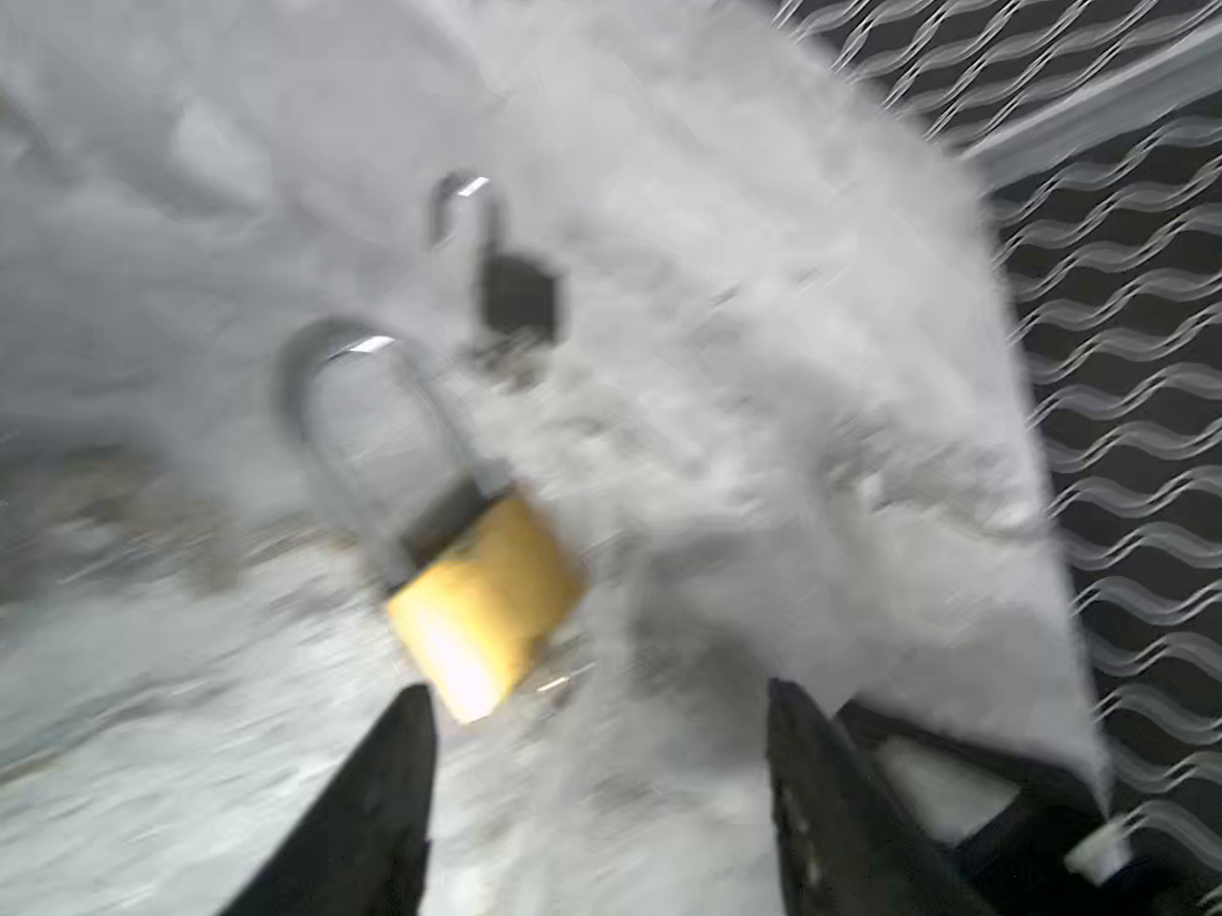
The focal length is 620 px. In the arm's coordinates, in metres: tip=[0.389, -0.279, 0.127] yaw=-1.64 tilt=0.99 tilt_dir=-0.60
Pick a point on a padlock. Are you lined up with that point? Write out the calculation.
Padlock: at (485, 582)
Spot straight below the gripper: (355, 669)
Gap right in the image: about 0.033 m
Gap up in the image: about 0.023 m
Image right, in the arm's axes = (cos(yaw), sin(yaw)) = (cos(-1.64), sin(-1.64)) = (-0.069, -0.998)
Image up, in the arm's axes = (-sin(yaw), cos(yaw)) = (0.998, -0.069)
Move = gap right * image right + gap up * image up = 0.033 * (-0.069, -0.998) + 0.023 * (0.998, -0.069) = (0.021, -0.035) m
New position = tip + move = (0.389, -0.279) + (0.021, -0.035) = (0.410, -0.314) m
Distance to move = sqrt(0.021^2 + (-0.035)^2) = 0.041 m
Lined up (within 0.02 m)? 0.041 >= 0.02, so no
